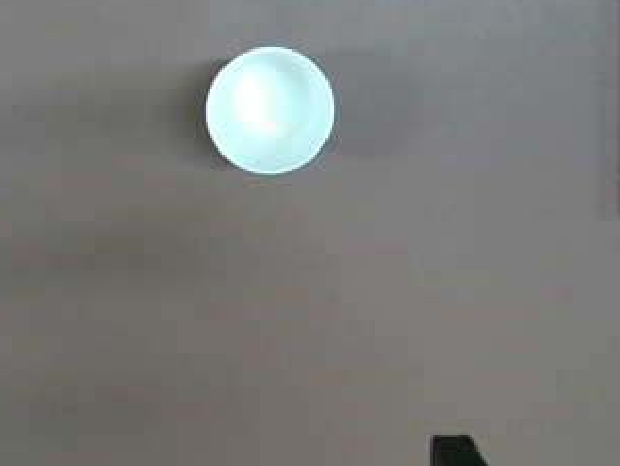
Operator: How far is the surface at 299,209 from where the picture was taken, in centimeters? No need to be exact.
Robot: 57 centimeters
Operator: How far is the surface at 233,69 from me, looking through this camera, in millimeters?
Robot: 504 millimeters
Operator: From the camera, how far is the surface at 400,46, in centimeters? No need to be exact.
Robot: 55 centimeters
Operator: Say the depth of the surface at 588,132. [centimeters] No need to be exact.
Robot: 56 centimeters
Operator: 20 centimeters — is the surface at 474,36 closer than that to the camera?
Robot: nope
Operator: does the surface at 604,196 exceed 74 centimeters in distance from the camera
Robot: nope
